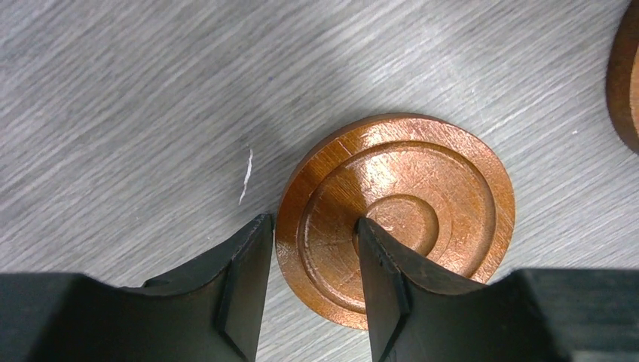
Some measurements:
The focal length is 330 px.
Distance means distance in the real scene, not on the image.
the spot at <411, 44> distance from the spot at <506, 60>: 0.041 m.
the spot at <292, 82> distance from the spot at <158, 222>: 0.087 m.
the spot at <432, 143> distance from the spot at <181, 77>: 0.103 m.
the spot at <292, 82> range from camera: 0.130 m.
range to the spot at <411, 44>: 0.127 m.
